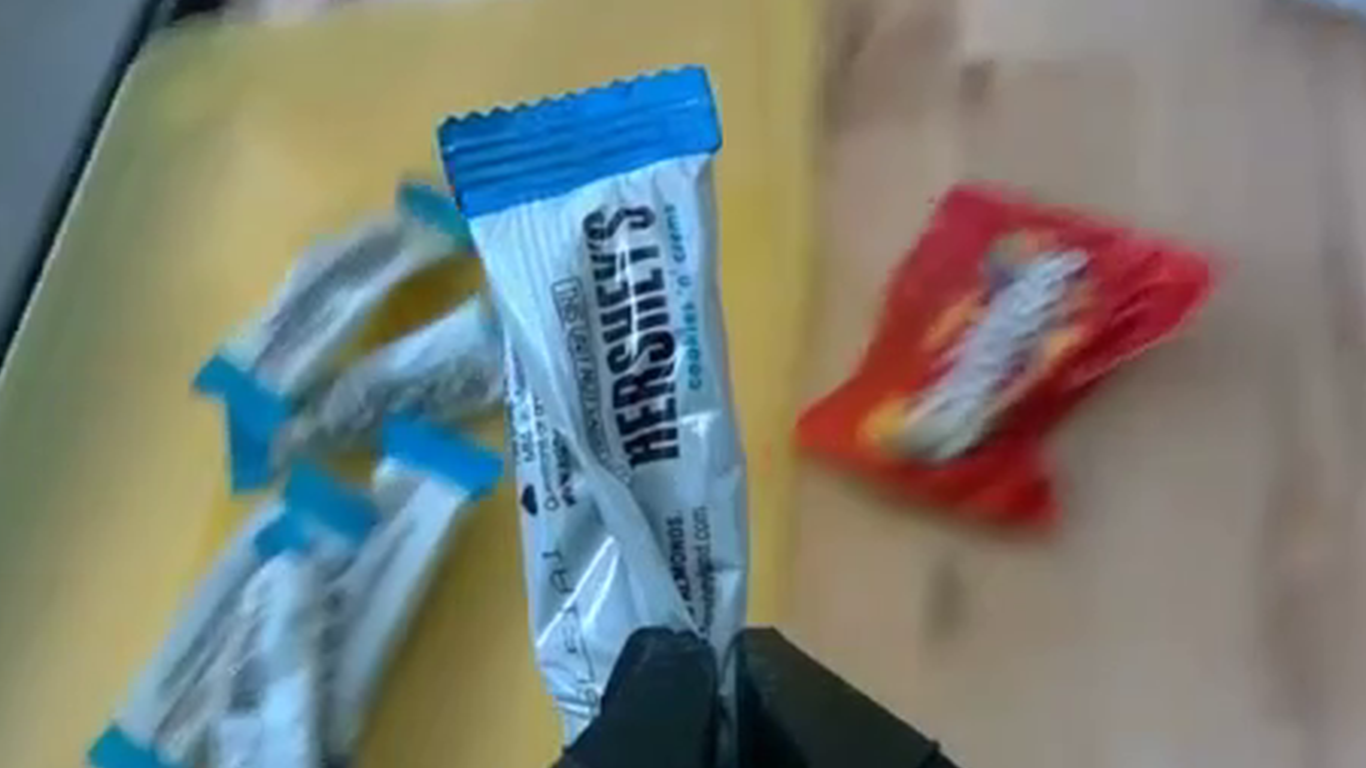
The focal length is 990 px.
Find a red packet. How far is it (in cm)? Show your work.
Pixel: (1039, 292)
Endpoints: (893, 281), (1080, 401)
Size in pixels = sqrt((1080 - 893)^2 + (401 - 281)^2) = 222 px
Actual size: about 5.4 cm
Depth = focal length * actual size / size in pixels = 990 * 5.4 / 222 = 24.1 cm
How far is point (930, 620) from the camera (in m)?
0.216
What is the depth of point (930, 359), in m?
0.223
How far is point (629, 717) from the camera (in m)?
0.081
